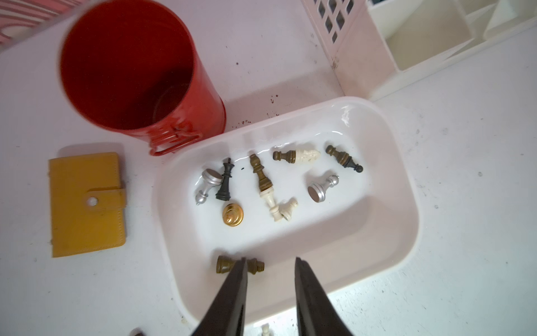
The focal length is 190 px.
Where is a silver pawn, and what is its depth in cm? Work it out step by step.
Location: (211, 176)
Edges: (195, 196), (217, 172)
Size in the image = sqrt((217 - 195)**2 + (196 - 172)**2) = 33 px
Physical size ~ 4.1 cm
Distance = focal length * physical size / size in the image = 190 * 4.1 / 33 = 23.6 cm
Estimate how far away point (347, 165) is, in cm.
23.8
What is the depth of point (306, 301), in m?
0.072
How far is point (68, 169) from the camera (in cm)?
21.6
